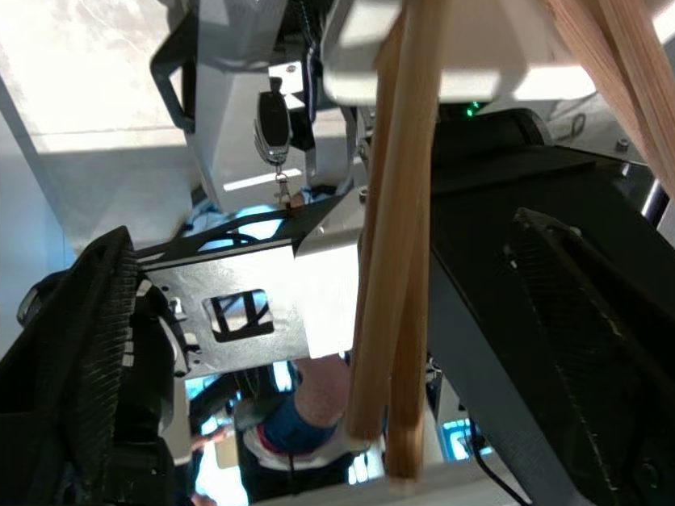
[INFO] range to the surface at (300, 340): 48.4 centimetres
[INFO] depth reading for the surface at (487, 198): 42.9 centimetres
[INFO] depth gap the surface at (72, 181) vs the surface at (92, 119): 17.5 centimetres
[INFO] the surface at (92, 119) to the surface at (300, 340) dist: 76.0 centimetres
